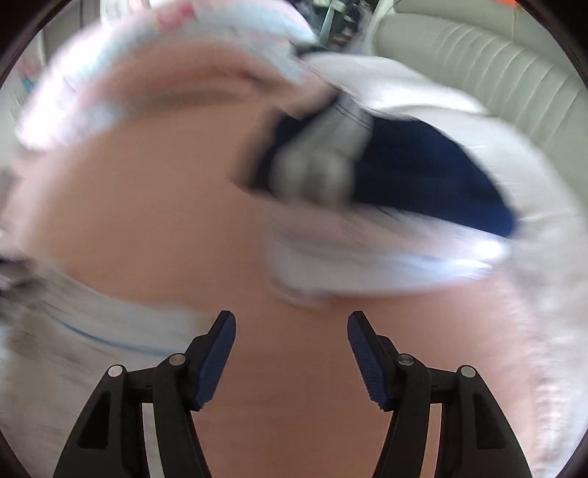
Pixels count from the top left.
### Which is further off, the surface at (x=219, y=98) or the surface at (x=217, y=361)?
surface at (x=219, y=98)

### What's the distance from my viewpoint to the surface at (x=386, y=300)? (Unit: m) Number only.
0.182

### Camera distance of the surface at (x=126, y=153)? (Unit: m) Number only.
0.301

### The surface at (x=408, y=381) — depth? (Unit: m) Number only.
0.060

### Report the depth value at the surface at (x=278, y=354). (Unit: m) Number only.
0.163

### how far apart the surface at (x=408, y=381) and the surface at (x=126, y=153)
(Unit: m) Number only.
0.474

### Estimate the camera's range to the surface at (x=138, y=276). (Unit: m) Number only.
0.185

